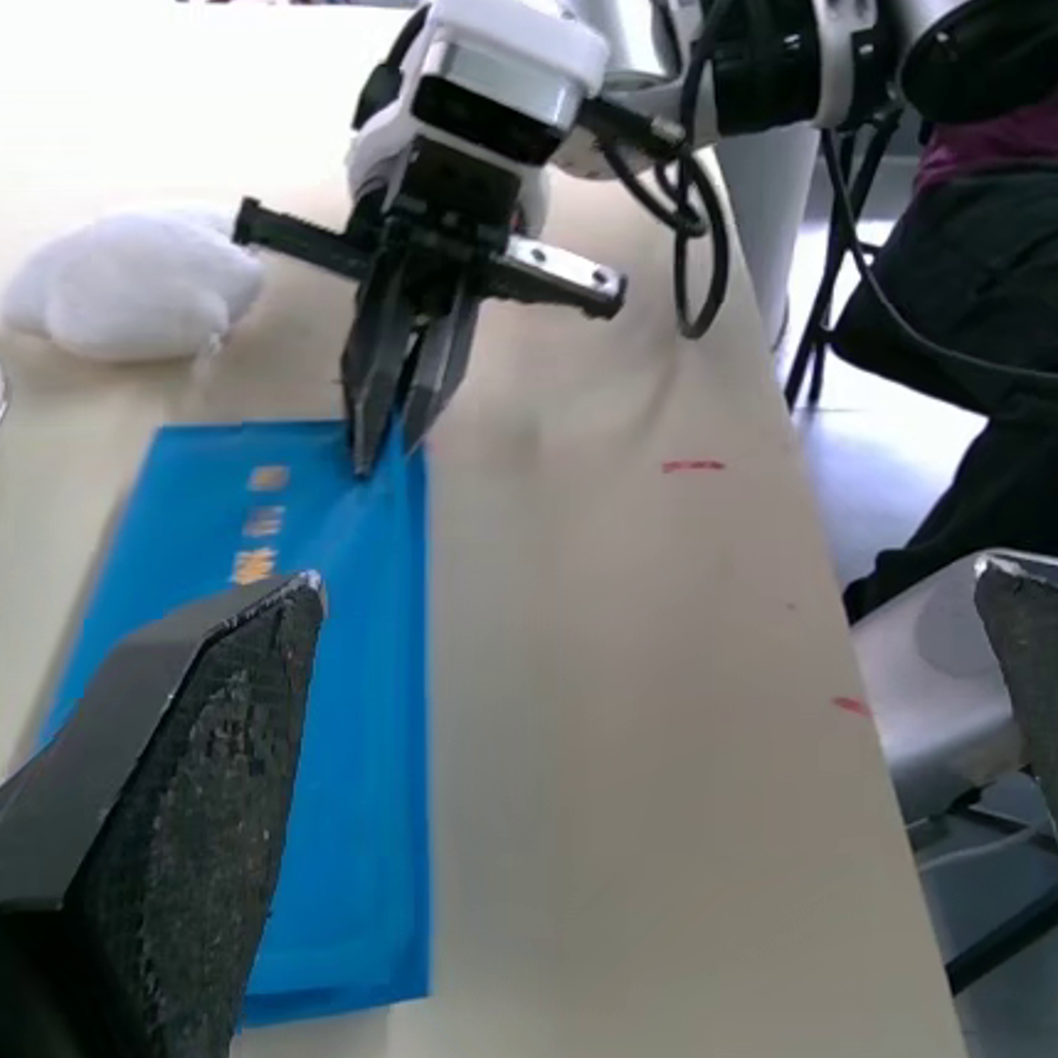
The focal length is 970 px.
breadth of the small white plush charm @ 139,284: 2.0 inches
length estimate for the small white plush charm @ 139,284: 3.6 inches
